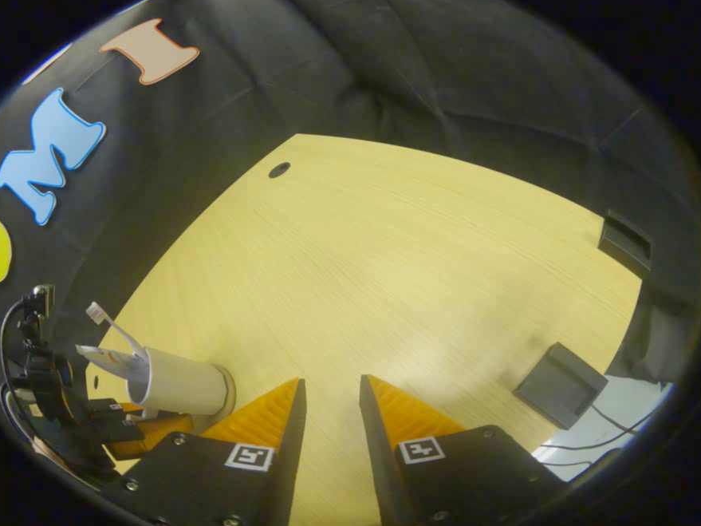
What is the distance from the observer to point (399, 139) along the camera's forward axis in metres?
0.667

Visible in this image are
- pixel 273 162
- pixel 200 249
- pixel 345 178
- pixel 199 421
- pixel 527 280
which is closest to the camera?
pixel 527 280

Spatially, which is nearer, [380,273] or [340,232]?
[380,273]

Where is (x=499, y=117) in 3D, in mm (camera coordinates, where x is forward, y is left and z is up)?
(350, -293, 314)

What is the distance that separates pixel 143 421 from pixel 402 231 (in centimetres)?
41.1

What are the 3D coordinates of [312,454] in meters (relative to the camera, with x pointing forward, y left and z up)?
(0.197, 0.034, -0.230)

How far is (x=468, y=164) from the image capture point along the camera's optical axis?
338 millimetres

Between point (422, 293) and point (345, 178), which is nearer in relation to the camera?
point (422, 293)

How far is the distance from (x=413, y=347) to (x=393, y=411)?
0.141 m

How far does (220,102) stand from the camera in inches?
17.99

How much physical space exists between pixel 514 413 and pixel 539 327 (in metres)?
0.095

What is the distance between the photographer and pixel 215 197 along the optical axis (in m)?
0.612

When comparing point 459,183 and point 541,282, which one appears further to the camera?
point 459,183

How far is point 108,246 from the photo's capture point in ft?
1.486

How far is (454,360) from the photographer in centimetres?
21.2

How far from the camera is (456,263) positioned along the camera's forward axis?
26.6 centimetres

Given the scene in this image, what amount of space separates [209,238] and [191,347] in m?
0.280

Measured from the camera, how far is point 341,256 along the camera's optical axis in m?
0.331

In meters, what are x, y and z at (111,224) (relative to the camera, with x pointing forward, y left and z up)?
(0.434, 0.607, 0.124)

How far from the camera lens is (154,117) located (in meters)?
0.369

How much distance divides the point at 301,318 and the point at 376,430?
0.225 m

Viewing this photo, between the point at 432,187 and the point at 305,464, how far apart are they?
42.6 centimetres

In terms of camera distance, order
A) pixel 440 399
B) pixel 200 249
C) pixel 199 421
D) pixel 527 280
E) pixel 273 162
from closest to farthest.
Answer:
pixel 440 399 → pixel 527 280 → pixel 199 421 → pixel 200 249 → pixel 273 162
